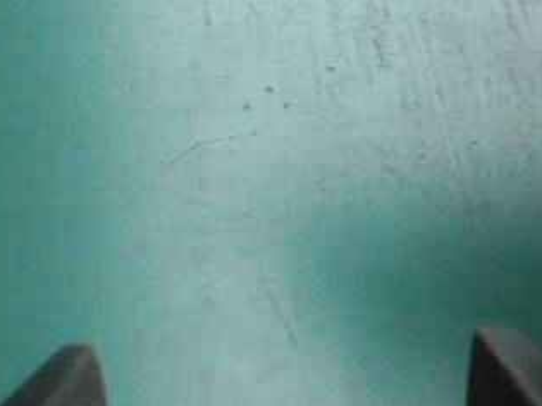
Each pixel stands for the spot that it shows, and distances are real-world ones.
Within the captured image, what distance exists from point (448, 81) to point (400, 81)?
0.071 feet

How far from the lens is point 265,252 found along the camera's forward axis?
321 millimetres

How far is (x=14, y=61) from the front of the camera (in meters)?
0.351

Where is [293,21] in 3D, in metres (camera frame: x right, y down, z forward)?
(0.010, -0.081, 0.378)

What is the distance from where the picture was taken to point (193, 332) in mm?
303

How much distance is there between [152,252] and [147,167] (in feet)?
0.120

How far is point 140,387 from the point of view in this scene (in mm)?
292

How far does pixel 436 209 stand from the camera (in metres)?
0.338

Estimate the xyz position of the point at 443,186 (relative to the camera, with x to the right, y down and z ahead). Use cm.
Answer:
(7.0, -0.7, 34.4)

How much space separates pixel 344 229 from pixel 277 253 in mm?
29

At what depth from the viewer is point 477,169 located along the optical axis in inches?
13.77

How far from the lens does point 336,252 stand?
1.064 ft

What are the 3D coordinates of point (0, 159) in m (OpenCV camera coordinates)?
(-0.104, -0.017, 0.328)

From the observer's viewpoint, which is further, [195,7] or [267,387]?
[195,7]

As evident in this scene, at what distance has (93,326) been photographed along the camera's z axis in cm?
30.0

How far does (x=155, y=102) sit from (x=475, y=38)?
0.149 m

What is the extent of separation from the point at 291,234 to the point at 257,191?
0.89 inches

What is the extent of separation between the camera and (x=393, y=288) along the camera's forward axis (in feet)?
1.048

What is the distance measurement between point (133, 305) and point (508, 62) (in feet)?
0.652

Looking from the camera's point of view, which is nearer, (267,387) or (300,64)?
(267,387)
